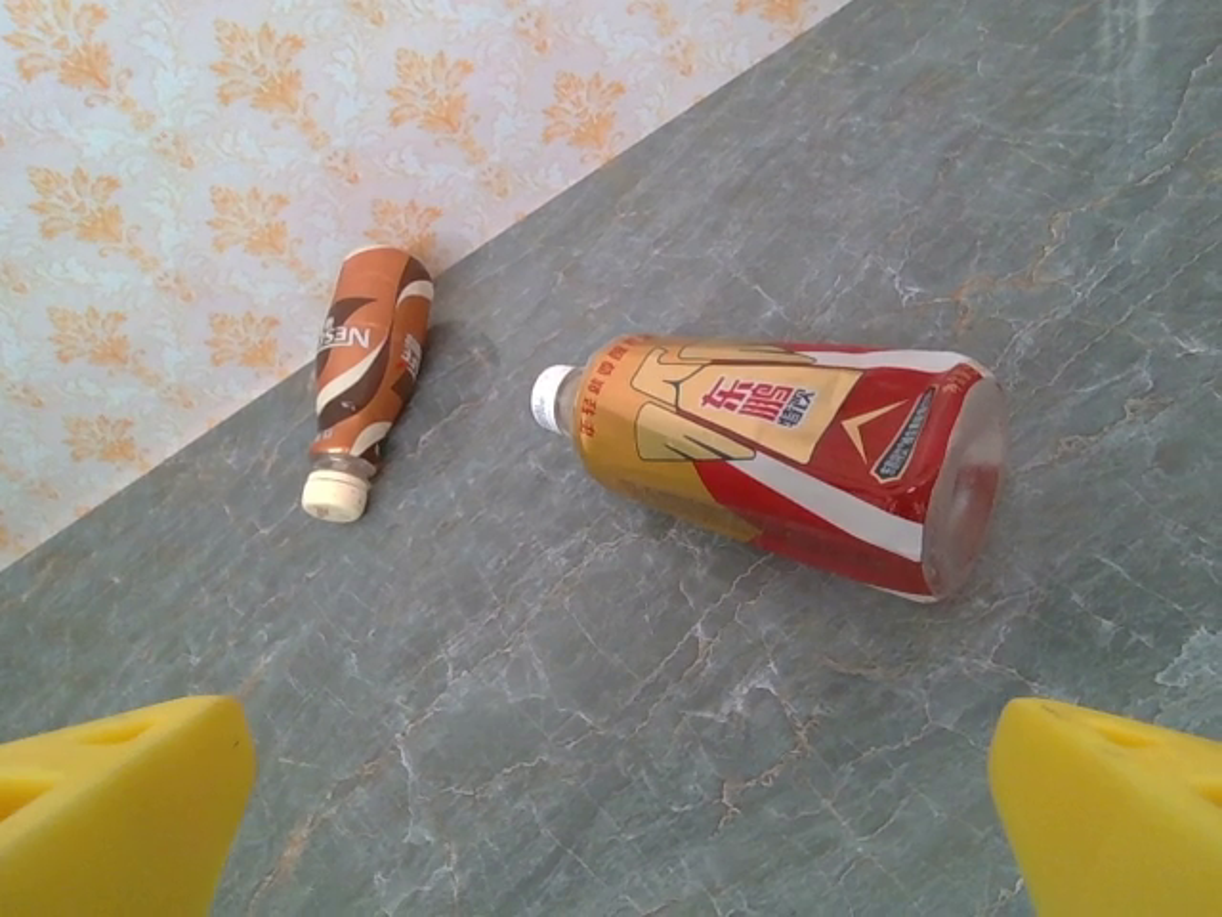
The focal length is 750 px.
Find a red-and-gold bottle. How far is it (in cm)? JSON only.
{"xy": [783, 459], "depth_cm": 22.1}
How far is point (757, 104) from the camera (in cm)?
45.2
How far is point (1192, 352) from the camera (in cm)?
24.6
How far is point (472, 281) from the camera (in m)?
0.496
